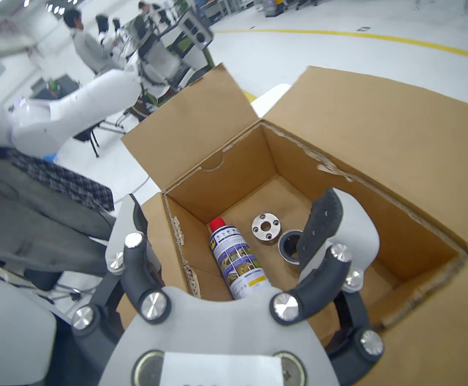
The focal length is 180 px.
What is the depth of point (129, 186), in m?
1.749
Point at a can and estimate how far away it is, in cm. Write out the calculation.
Location: (238, 259)
Edges: (217, 264), (250, 247)
Span in pixels = sqrt((250 - 217)^2 + (264 - 247)^2) = 37 px
Actual span ≈ 6.3 cm
Depth = focal length * actual span / span in pixels = 180 * 6.3 / 37 = 30.6 cm
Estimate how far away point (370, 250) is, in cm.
7.0
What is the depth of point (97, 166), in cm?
236.0
